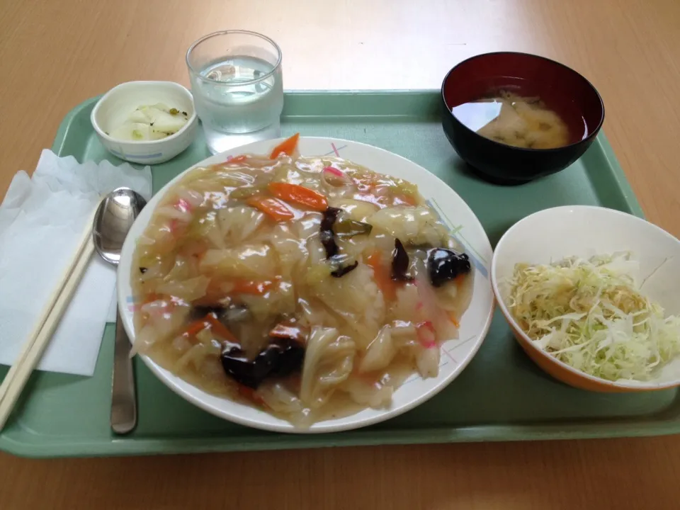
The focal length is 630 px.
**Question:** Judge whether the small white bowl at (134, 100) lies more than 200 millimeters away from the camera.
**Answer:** Yes

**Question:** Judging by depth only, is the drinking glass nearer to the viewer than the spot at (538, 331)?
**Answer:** No

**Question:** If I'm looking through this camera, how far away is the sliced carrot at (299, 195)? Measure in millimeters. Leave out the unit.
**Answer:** 398

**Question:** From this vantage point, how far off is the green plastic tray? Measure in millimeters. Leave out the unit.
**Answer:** 373

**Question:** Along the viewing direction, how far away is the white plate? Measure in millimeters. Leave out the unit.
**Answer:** 343

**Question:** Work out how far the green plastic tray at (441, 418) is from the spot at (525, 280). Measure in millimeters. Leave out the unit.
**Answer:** 100

